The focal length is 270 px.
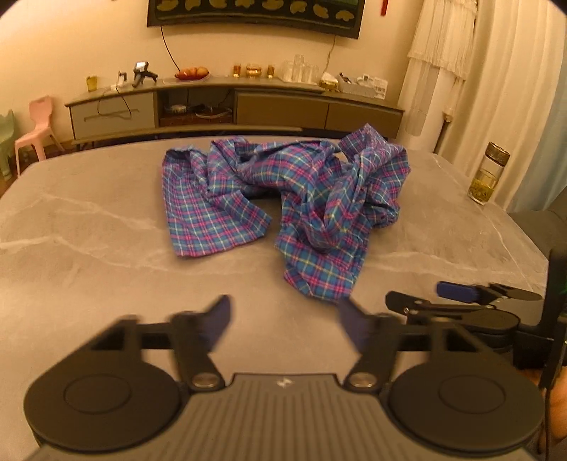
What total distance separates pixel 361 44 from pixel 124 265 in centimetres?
220.7

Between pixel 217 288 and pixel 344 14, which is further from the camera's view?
pixel 344 14

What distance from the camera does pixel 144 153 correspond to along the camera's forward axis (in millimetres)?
459

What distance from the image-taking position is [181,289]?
0.820 feet

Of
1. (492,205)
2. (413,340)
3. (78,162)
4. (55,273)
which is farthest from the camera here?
(492,205)

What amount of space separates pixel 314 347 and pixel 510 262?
0.45m

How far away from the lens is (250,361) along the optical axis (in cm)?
20.5

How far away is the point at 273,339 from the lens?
0.23 metres

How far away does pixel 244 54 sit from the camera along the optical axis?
4.904 ft

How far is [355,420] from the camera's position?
4.8cm

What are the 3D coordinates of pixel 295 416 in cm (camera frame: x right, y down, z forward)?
(0.3, 3.9, 5.0)

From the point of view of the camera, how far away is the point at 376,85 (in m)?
1.79

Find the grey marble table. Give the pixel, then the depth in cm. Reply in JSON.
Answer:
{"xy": [88, 220], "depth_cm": 29.7}

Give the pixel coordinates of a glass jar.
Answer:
(488, 174)

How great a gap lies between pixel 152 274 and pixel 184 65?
1764 mm

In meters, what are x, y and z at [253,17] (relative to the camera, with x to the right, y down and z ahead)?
(-0.186, -1.447, 1.280)

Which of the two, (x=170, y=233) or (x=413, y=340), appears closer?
(x=413, y=340)

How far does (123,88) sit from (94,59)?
0.47m

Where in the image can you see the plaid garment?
[283, 198]

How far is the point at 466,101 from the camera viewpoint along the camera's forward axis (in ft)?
4.84
